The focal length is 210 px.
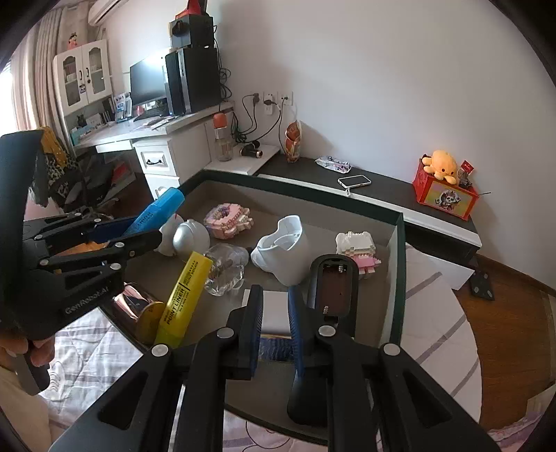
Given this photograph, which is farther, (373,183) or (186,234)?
(373,183)

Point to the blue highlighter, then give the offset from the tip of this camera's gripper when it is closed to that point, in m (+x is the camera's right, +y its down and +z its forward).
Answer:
(163, 207), offset (-0.101, -0.065, 0.046)

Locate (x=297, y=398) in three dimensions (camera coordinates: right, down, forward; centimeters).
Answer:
(1.7, 10.9, 11.6)

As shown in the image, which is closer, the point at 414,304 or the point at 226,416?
the point at 226,416

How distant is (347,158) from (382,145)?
0.217m

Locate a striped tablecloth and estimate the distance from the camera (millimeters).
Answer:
(437,313), 174 millimeters

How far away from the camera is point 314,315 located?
0.295ft

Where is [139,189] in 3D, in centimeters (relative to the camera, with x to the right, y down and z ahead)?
(-134.3, -49.1, 180.2)

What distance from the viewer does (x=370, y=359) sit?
65 mm

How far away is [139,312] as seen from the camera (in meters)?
0.144

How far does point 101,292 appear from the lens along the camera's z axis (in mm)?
91

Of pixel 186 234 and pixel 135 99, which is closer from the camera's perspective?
pixel 186 234

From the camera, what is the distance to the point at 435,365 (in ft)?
0.440

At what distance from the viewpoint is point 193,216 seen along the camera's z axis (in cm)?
29.0

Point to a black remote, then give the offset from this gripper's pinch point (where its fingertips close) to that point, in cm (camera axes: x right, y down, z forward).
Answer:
(333, 288), offset (4.9, 0.6, 4.3)

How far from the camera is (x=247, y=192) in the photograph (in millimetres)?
285

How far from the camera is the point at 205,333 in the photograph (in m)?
0.176

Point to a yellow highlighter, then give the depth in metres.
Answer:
(184, 295), 0.162 metres

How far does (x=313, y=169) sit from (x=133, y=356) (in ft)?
3.489

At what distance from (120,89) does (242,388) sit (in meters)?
2.368

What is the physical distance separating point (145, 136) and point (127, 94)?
1.114 meters
